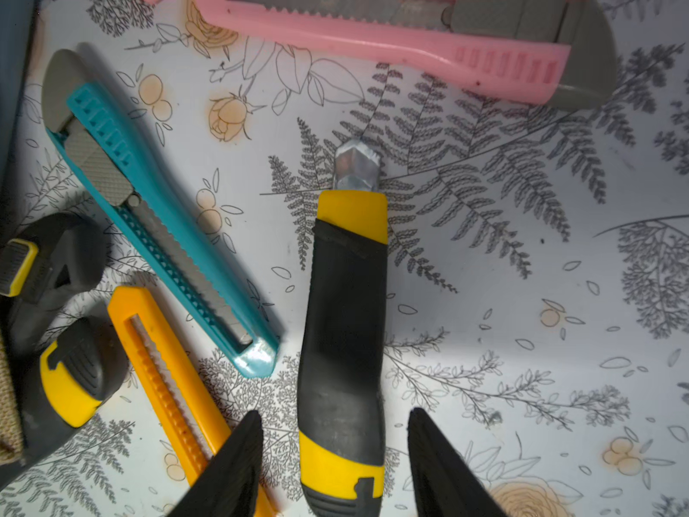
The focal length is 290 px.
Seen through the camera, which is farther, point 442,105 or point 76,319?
point 76,319

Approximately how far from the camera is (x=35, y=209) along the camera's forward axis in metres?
0.145

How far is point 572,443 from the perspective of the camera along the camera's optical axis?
0.436 ft

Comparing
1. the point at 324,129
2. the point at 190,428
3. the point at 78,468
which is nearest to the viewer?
the point at 324,129

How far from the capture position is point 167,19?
124 millimetres

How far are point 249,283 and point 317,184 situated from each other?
55 mm

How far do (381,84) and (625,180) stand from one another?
10.1cm

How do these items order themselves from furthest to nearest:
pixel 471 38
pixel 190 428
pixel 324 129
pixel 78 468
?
pixel 78 468
pixel 190 428
pixel 324 129
pixel 471 38

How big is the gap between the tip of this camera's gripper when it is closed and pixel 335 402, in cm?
1.4

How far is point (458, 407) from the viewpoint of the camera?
13.6 cm

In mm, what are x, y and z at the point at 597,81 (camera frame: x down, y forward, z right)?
(-57, 104, 87)

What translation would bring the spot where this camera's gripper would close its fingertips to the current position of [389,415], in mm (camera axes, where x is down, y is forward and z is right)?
(19, 45, 25)

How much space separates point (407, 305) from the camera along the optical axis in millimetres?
132

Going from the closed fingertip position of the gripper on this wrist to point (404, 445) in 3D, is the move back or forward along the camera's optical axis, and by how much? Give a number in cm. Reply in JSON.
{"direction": "back", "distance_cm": 1.8}

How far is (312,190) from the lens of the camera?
12.9cm

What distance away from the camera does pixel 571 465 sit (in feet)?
0.441

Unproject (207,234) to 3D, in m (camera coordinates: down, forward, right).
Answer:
(-0.011, 0.137, -0.067)

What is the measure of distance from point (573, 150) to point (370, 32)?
8.9 cm

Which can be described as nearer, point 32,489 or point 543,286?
point 543,286

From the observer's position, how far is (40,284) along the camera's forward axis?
0.126 m

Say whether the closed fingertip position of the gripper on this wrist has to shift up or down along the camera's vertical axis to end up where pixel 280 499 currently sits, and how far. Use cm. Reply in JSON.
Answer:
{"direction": "down", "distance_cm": 7.0}

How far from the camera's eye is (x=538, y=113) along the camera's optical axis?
0.117 m

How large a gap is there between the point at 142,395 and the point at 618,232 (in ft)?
0.779

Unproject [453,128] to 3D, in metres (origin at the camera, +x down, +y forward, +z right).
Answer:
(-0.049, 0.120, 0.044)

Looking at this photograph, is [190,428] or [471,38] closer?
[471,38]

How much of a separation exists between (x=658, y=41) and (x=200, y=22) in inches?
6.97

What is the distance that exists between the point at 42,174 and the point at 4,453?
0.135 metres
